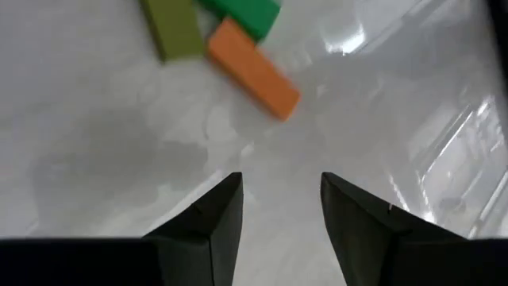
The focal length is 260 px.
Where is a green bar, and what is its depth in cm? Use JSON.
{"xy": [170, 14], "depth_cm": 13.9}
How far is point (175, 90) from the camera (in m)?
0.157
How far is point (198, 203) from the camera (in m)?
0.076
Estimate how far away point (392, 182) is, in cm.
26.2
